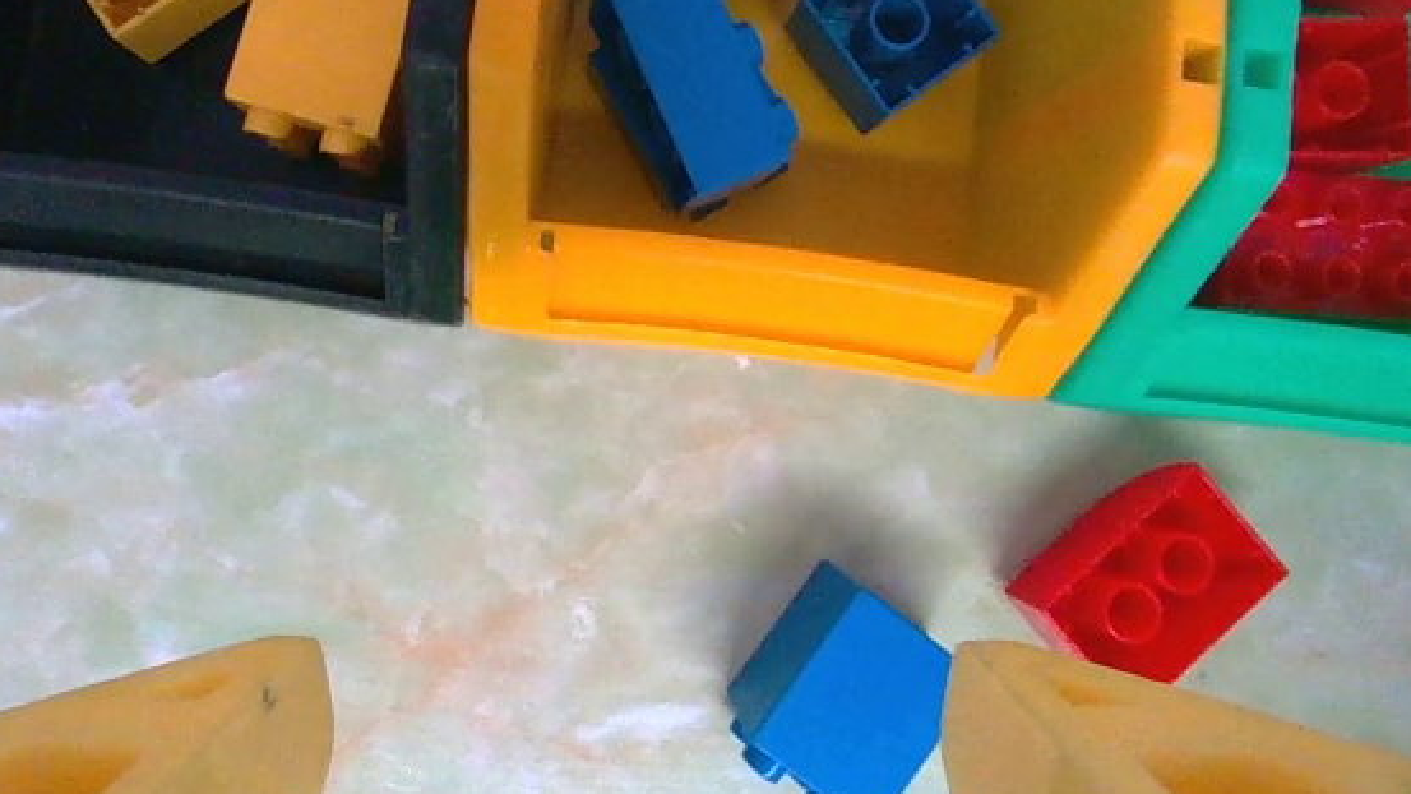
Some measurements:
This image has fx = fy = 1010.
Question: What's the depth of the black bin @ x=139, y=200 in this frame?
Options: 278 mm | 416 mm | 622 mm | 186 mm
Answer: 186 mm

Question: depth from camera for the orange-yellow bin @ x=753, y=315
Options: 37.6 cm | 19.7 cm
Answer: 19.7 cm

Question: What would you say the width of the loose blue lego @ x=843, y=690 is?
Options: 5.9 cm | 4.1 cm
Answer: 4.1 cm

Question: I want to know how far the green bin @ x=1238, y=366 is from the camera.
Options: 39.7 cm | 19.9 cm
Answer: 19.9 cm

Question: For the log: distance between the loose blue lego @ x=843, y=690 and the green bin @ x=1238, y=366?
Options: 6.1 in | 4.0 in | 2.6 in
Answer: 4.0 in

